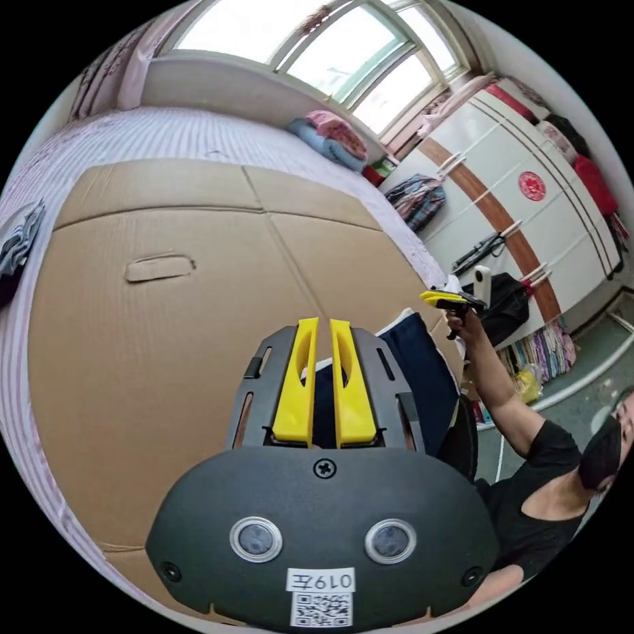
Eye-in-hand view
Is the distance from the camera to point (293, 222) greater than the distance to point (423, 224)?
no

Which one is closer up, point (397, 259) or point (466, 410)?
point (466, 410)

Checking: how far is point (256, 278) from my camera right now (cm)?
47.5 cm

Estimate how far from the lens point (463, 233) is. Use cm.
238.8 cm

Point (293, 222) and point (256, 278): distance (cm)?
35.7 cm

